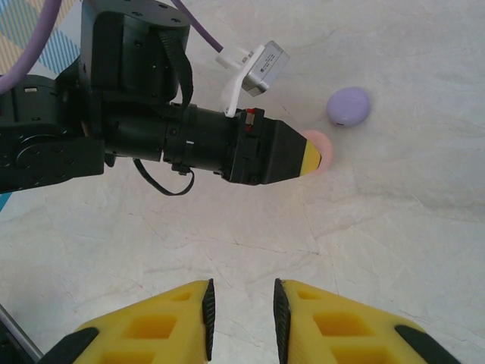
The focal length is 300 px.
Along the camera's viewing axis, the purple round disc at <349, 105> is 35 centimeters out.
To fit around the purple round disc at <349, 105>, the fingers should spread 5 centimeters.
